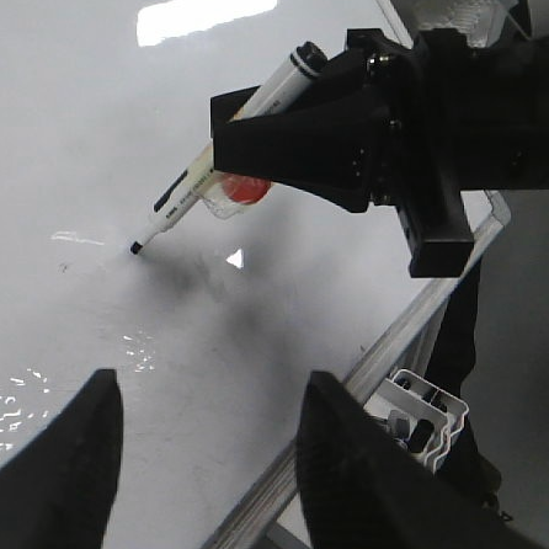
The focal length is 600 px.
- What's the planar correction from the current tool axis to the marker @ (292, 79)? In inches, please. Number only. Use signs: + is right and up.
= (1.4, 1.8)
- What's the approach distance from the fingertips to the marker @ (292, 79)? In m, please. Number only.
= 0.163
